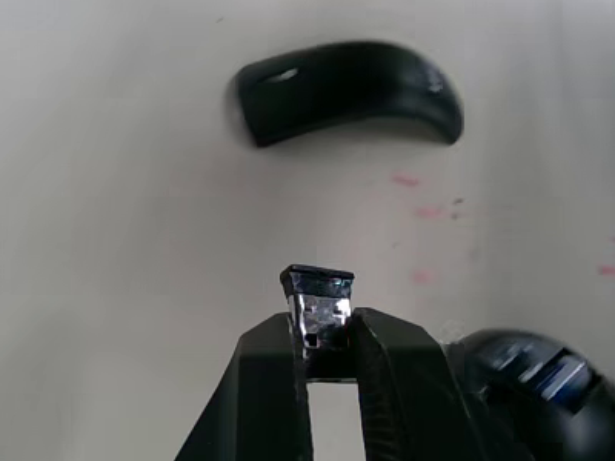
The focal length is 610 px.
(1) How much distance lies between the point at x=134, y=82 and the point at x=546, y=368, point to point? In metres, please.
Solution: Around 0.225 m
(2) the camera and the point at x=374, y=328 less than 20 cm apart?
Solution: Yep
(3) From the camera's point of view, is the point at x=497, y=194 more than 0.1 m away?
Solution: Yep
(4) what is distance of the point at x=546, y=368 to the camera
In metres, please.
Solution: Around 0.206 m
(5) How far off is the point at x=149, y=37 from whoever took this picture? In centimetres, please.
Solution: Around 32.3 cm
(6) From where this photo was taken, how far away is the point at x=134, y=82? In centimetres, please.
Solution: Around 29.9 cm
